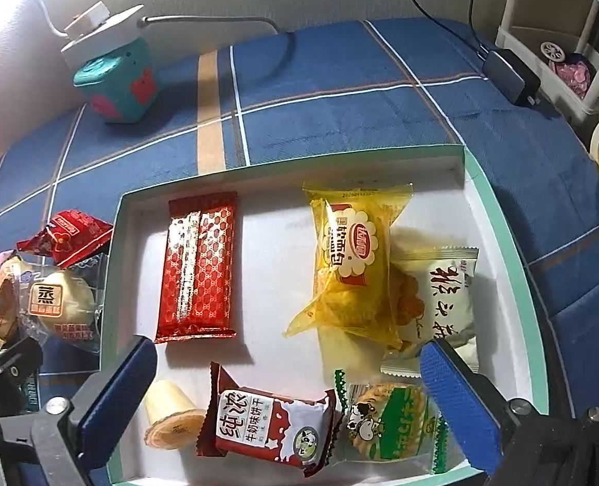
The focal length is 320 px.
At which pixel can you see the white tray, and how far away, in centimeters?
[507, 254], 19.5 centimeters

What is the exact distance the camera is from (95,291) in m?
0.218

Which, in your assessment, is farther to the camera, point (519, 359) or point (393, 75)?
point (393, 75)

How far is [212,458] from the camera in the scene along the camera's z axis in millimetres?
173

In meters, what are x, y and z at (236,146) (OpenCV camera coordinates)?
(-0.058, -0.089, 0.282)

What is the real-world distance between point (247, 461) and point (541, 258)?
0.900 ft

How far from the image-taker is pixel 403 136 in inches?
10.75

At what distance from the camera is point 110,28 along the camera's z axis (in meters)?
0.230

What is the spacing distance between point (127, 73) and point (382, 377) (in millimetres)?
374

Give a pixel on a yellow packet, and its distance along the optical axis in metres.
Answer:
(352,263), 0.174 metres

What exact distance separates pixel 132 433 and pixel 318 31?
0.500 metres

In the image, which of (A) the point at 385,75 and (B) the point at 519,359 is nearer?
(B) the point at 519,359

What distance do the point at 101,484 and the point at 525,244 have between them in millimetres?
402

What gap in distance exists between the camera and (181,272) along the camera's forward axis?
0.221 metres

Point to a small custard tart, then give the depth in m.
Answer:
(171,419), 0.153 m

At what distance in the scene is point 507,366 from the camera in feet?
0.588

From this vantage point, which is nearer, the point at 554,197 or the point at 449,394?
the point at 449,394

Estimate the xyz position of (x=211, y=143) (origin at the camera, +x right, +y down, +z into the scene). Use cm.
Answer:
(-8.5, -9.6, 28.8)

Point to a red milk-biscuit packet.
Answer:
[269,423]

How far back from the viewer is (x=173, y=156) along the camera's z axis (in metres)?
0.288

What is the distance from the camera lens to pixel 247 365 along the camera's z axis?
7.89 inches

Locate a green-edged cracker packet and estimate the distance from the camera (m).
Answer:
(394,423), 0.156 m

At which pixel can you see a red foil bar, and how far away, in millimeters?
(198,269), 221 millimeters
